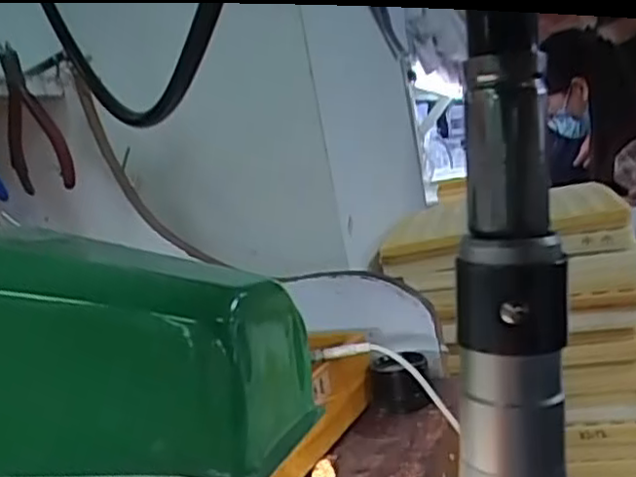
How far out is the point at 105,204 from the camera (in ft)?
1.925

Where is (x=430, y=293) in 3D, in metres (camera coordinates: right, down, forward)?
(0.119, 0.059, 0.745)

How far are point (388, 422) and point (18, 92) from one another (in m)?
0.355

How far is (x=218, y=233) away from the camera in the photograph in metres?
0.765

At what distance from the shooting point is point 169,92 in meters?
0.386

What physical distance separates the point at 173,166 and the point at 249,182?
7.3 centimetres

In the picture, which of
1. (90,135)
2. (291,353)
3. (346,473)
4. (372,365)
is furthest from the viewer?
(90,135)

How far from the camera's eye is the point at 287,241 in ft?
2.569

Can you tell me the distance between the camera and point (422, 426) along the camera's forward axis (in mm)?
444

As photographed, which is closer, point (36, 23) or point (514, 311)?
point (514, 311)

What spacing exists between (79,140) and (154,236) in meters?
0.099

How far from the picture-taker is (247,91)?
0.456m

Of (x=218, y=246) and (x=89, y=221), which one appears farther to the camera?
(x=218, y=246)

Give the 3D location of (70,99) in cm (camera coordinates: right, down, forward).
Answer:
(-20.3, -11.4, 57.2)

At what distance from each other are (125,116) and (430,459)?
28.5 centimetres

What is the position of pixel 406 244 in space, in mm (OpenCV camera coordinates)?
(91, 7, 719)

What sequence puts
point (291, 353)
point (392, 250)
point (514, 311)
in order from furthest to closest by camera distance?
1. point (392, 250)
2. point (291, 353)
3. point (514, 311)

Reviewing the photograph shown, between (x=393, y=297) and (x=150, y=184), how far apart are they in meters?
0.304

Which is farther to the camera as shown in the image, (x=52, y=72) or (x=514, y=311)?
(x=52, y=72)

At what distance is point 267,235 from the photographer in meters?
0.767

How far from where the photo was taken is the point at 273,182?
0.656m

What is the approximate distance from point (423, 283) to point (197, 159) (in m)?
0.274

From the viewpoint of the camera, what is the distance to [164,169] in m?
0.664
